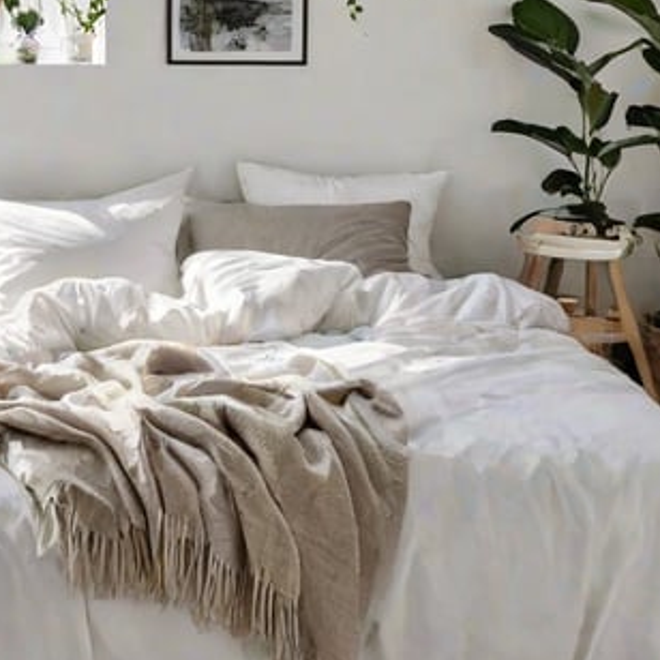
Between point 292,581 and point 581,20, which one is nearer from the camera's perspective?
point 292,581

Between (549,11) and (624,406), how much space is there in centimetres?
203

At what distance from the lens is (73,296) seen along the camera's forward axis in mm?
3884

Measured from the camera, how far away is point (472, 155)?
17.0ft

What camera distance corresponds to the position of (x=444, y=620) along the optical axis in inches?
117

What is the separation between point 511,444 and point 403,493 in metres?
0.27

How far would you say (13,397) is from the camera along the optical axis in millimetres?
3255

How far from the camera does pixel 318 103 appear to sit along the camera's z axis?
16.5 feet

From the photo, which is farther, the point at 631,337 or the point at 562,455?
the point at 631,337

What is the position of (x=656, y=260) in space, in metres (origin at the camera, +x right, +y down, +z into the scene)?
(1.15, -0.25, 5.43)

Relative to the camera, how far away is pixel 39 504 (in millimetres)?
2838

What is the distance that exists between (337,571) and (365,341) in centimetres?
115

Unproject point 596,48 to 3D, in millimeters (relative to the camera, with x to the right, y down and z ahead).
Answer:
(918, -970, 5228)

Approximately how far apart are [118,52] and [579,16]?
159cm

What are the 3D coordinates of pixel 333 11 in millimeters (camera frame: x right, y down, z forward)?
(13, -1057, 4986)

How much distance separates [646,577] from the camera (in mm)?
3056

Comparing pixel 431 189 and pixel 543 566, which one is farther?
pixel 431 189

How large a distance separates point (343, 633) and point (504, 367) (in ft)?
3.23

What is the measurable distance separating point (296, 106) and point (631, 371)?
1.48 metres

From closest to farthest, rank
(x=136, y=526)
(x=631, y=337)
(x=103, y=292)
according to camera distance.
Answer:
(x=136, y=526) < (x=103, y=292) < (x=631, y=337)

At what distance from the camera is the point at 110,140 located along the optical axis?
16.0 feet

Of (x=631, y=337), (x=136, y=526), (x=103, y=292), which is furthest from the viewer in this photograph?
(x=631, y=337)

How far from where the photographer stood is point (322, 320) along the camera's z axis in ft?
13.6
